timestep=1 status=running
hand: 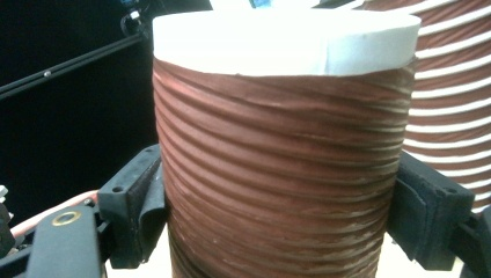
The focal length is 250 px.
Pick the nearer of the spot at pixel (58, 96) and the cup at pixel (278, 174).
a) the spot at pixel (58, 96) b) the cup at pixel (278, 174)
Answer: b
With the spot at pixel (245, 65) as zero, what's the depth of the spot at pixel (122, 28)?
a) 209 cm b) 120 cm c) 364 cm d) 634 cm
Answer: b
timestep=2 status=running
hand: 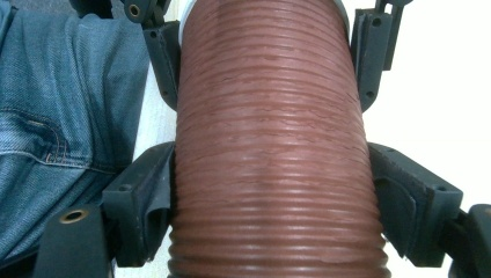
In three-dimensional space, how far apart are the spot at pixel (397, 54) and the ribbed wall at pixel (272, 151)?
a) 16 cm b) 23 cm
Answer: b
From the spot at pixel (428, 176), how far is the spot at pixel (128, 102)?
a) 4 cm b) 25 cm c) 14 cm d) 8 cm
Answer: b
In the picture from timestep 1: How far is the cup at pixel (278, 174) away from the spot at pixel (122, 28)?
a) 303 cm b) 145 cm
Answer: b
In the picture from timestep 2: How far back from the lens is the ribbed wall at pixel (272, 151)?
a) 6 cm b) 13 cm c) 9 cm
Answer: a
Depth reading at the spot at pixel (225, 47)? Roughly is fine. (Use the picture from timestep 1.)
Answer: 4 cm
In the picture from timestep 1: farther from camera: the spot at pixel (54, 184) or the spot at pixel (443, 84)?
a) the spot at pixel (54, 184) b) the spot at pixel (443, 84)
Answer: a
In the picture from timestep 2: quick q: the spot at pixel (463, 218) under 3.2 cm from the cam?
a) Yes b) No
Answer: b
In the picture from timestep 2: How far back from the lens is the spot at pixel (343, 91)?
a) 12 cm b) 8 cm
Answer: b
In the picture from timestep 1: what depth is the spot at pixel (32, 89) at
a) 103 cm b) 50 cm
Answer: a
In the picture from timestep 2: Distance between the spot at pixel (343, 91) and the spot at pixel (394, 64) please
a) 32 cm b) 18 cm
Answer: b
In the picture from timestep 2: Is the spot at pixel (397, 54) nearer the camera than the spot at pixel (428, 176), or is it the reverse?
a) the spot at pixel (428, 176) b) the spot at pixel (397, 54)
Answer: a
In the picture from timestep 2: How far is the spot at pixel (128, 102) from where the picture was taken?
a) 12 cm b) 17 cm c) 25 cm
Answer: c
